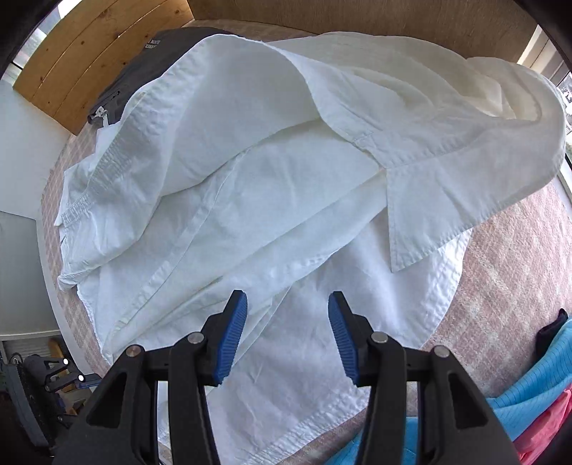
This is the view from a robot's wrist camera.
**Give me the depth of the point at <388, 132>. Give it in mm. Leave out the unit.**
142

**More than 90 millimeters between the camera and the point at <427, 130>?**
yes

**Using depth, how far is the point at <388, 132> from the point at <427, 130> (mm)? Leave out the unit.**
34

**Give me the direct distance from the point at <307, 235> to the point at <357, 295>. Give it in mm. Leave out the unit.**
53

**What depth would a depth sensor at the camera report for the point at <333, 188> (mm)? Leave out the unit.**
145

**From this vantage point, how far off is the point at <291, 327> (mm)? Leave out the unit.**
148

**Estimate the real-world distance between the point at <384, 122> and the point at <333, 188>. Give it in mm. Leave out the unit.**
70

